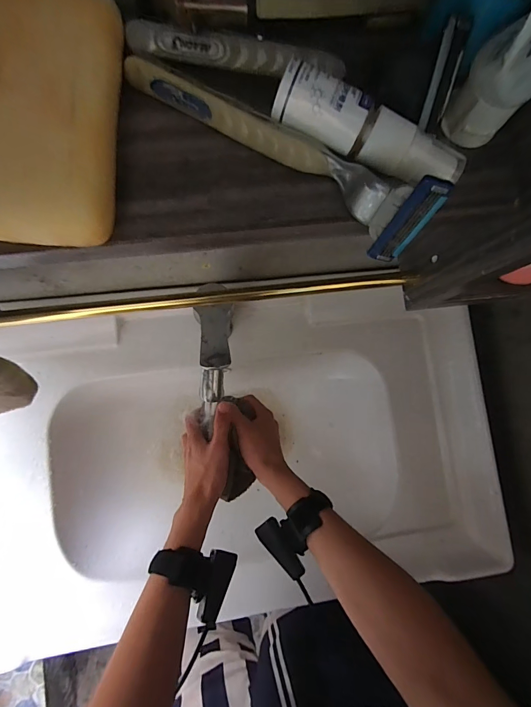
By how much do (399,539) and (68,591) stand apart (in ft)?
1.627

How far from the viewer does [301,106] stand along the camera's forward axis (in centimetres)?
13.4

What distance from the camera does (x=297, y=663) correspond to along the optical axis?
0.477 m

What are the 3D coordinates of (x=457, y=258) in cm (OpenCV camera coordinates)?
(11.1, -5.5, 20.7)

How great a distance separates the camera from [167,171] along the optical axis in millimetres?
145

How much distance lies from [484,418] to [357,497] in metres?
0.240

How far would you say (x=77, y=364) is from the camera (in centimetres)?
53.8

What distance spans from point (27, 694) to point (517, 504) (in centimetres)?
139.5

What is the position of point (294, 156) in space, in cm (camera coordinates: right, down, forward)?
(1.2, -7.9, 14.3)

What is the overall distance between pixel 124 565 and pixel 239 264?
499 mm

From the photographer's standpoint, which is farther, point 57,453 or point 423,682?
point 57,453

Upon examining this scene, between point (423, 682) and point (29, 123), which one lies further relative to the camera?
point (423, 682)

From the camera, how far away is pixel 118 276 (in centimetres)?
45.5

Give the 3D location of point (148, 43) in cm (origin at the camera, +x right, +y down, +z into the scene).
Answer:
(-4.6, -12.1, 14.0)

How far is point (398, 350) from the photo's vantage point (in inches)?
24.06

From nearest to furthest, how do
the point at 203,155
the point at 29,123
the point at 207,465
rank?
1. the point at 29,123
2. the point at 203,155
3. the point at 207,465

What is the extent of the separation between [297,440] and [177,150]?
1.929ft

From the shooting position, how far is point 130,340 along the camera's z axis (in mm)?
578

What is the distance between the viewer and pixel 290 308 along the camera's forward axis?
0.577 metres

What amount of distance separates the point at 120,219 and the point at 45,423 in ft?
1.648

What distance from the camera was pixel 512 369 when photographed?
57.5cm

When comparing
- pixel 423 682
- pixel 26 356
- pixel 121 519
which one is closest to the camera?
pixel 423 682

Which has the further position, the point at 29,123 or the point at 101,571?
the point at 101,571
